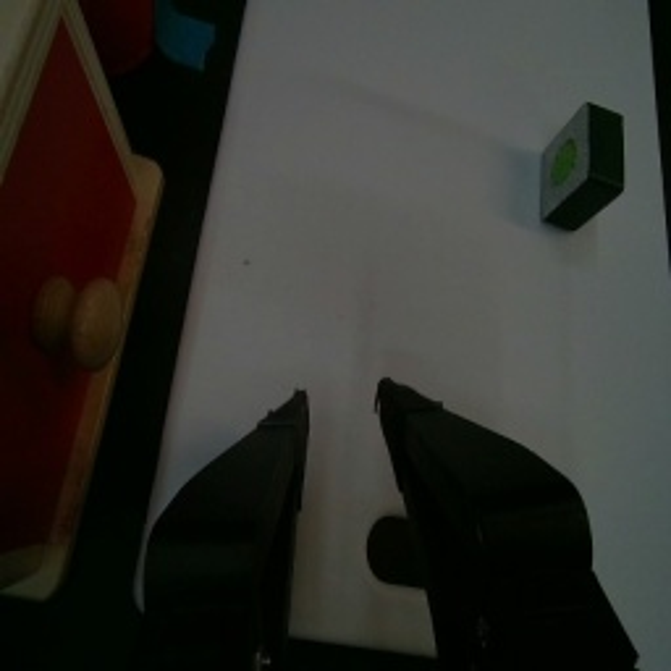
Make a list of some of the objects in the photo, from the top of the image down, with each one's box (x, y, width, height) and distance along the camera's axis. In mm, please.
- blue plastic object: [155, 0, 60, 71]; 212 mm
- red wooden drawer: [0, 3, 160, 595]; 133 mm
- red object: [0, 24, 134, 529]; 129 mm
- black block: [540, 102, 84, 129]; 200 mm

